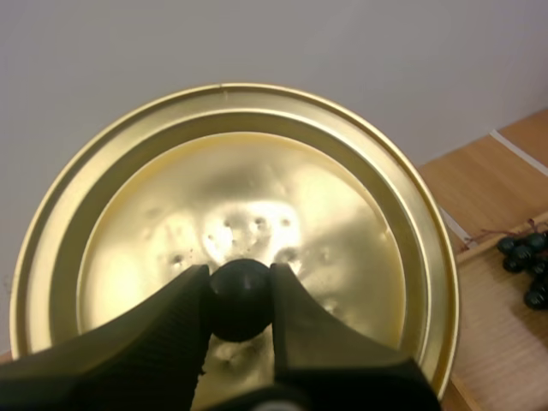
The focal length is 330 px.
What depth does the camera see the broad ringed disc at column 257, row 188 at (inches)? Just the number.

5.8

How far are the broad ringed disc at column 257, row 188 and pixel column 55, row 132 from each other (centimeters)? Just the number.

19.1

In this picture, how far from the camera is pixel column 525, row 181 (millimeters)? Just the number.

454

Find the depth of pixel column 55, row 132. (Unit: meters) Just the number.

0.246

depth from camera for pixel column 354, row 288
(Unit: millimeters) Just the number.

142

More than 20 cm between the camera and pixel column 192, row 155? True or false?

False.

